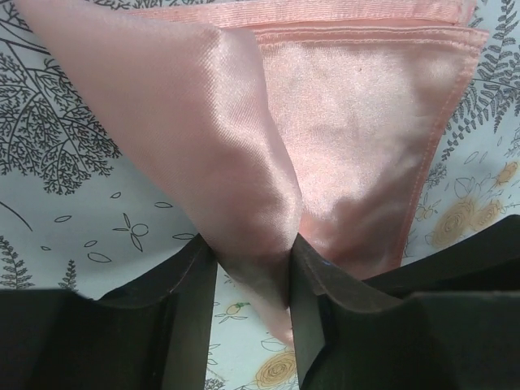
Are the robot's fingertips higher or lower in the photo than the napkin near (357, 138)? Lower.
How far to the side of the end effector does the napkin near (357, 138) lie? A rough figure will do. 2 inches right.
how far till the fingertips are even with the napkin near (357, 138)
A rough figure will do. 2 inches.
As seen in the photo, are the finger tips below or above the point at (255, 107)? Below.
